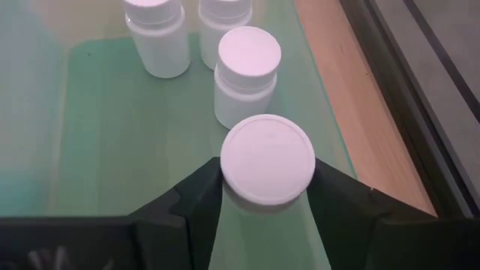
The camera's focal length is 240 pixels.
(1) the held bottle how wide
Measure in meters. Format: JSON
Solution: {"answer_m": 0.04}
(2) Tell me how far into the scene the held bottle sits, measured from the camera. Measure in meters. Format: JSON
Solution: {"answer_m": 0.09}
